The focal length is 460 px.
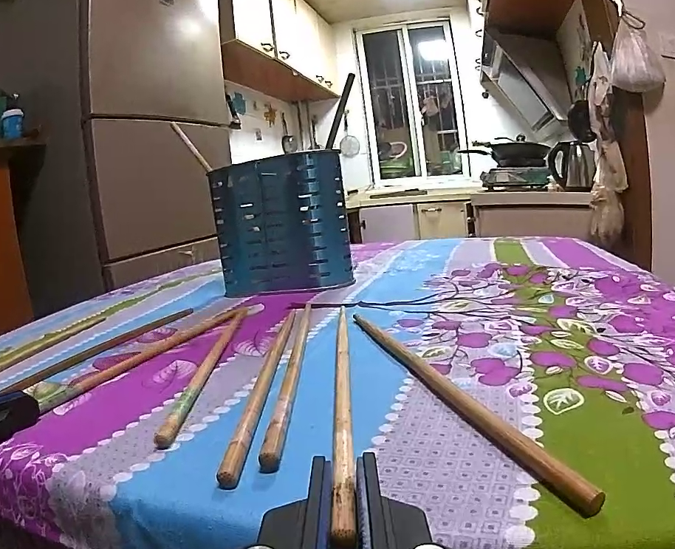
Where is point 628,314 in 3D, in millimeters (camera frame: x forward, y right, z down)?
(252, 189, 19)

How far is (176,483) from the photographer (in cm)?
13.4

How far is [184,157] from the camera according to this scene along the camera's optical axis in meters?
1.179

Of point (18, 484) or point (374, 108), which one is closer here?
point (18, 484)

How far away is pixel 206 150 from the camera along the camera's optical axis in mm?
1272

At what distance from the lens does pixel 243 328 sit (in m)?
0.336

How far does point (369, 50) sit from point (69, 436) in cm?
379.4

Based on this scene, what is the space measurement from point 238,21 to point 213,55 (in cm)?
80.6

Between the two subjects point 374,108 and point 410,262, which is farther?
point 374,108

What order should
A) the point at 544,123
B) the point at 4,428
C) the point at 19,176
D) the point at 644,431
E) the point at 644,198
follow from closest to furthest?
the point at 644,431 → the point at 4,428 → the point at 19,176 → the point at 644,198 → the point at 544,123

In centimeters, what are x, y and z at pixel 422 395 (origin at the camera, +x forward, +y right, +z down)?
(18.3, 3.6, 5.0)

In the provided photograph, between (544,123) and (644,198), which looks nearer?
(644,198)

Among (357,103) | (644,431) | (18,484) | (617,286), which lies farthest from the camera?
(357,103)

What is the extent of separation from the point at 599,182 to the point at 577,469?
4.709 ft

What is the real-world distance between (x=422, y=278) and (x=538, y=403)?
28.9cm

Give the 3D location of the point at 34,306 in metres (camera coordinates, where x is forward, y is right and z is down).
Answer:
(1.065, -0.843, 0.055)

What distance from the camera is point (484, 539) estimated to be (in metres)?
0.093

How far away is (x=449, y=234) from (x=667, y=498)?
117.48 inches

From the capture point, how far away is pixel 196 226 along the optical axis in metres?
1.221

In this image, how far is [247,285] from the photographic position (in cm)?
47.2

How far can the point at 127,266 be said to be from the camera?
0.976 m

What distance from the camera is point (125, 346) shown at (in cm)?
33.4

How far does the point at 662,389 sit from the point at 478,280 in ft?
0.813
